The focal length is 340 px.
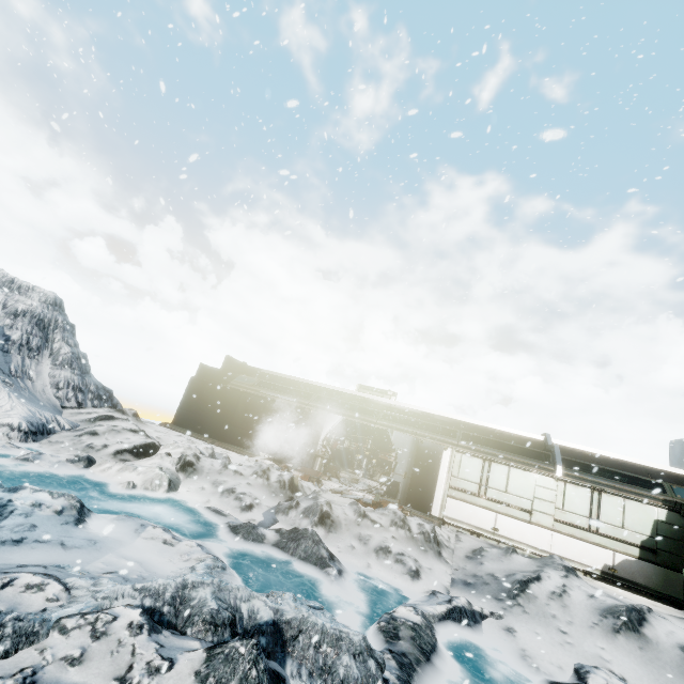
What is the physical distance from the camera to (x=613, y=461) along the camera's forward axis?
14406 millimetres

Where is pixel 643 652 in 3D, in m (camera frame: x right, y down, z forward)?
(6.40, 6.58, 7.25)

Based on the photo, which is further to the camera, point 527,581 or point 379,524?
point 379,524

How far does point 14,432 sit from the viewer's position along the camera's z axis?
10461mm

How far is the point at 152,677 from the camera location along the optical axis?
3207 millimetres

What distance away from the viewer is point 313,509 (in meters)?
10.1

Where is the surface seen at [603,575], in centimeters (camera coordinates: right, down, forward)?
(862, 770, 1128)

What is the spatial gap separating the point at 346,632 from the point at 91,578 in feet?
11.7

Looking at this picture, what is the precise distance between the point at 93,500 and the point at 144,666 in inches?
270

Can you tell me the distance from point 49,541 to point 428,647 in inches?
249

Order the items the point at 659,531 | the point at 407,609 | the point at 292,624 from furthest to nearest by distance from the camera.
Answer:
1. the point at 659,531
2. the point at 407,609
3. the point at 292,624

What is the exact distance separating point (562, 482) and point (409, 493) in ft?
18.3

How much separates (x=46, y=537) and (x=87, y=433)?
25.0ft

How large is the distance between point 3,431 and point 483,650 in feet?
45.3

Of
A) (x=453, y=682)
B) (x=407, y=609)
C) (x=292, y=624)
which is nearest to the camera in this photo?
(x=292, y=624)

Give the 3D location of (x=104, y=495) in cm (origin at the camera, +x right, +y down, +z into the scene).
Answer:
(-613, 396, 882)

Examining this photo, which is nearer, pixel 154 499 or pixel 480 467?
pixel 154 499

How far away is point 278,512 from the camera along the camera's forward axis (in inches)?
406

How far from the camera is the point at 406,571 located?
868 centimetres

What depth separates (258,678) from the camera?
3.42m

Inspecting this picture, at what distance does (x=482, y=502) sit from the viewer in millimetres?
13000

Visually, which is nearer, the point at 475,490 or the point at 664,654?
the point at 664,654

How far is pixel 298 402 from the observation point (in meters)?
17.2
